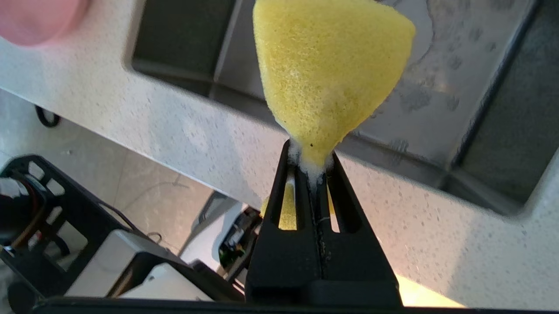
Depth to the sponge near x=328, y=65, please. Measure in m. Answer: 0.094
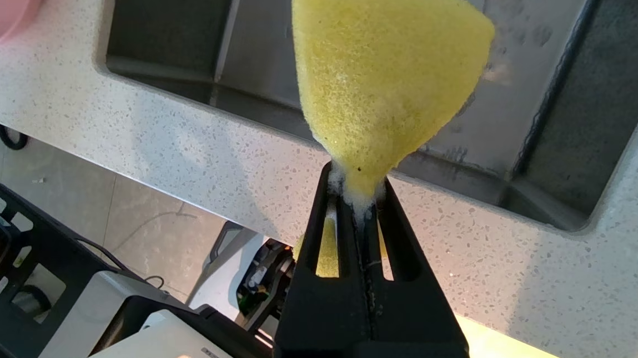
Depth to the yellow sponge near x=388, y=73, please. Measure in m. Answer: 0.096
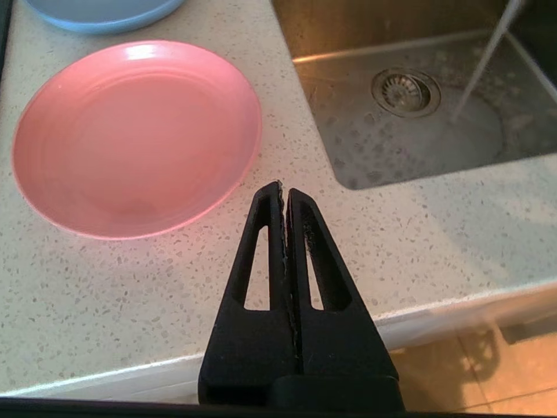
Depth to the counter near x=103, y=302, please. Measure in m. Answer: 0.262
